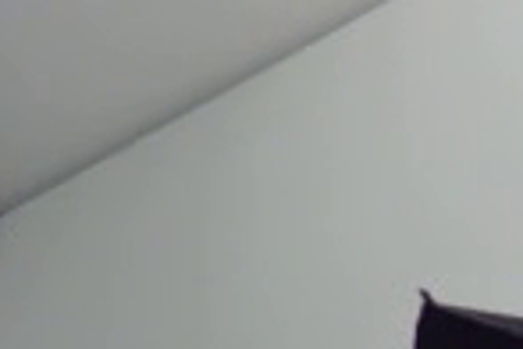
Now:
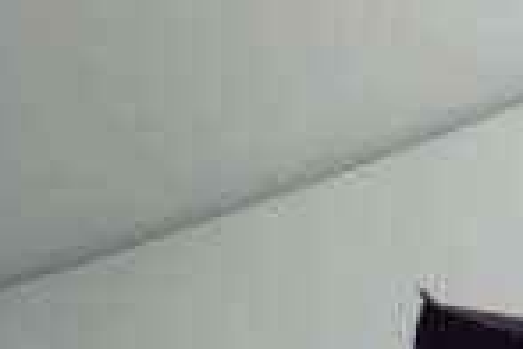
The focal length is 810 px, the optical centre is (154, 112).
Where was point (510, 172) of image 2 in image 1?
out of view
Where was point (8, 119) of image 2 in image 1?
[71, 2]
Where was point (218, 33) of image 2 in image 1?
out of view
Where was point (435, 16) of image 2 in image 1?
out of view
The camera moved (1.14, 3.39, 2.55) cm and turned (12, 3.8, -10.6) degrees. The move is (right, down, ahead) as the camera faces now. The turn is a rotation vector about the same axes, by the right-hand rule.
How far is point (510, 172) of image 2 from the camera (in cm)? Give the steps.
Match in image 1: out of view, so can't triangulate
Estimated depth ≈ 61.8 cm
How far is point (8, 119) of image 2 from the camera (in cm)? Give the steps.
Match in image 1: (71, 2)
Lens distortion: small
Without the rotation = (71, 2) rotated by (-12, -3.8, 10.6) degrees = (23, 153)
Shift in y = 153 − 119 = 34 px
Pixels from centre = 153 − 112 = 41 px
Depth = (focal length × move down − pixels from centre × move ahead) ÷ shift = (810 × 3.39 − 41 × 2.55) ÷ 34 = (2745.9 − 104.55) ÷ 34 = 2641.35 ÷ 34 = 77.7 cm
